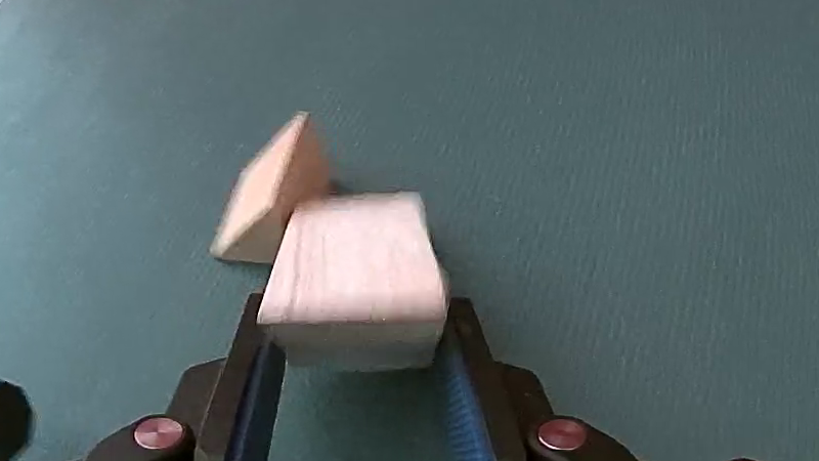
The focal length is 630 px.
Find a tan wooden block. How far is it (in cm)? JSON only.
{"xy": [274, 203], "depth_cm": 14.0}
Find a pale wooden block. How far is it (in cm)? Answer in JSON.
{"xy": [359, 275], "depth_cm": 11.1}
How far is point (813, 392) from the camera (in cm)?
10.0
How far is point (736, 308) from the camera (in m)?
0.118
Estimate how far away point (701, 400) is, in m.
0.108
